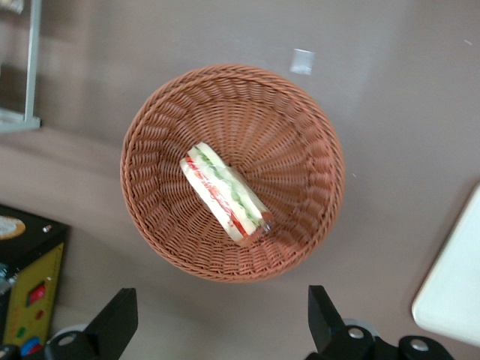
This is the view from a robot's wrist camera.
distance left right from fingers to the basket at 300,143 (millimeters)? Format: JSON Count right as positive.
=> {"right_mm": 95}
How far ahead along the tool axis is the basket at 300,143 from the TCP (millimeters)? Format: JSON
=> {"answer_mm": 259}
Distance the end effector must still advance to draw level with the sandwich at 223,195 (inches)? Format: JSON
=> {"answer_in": 7.3}
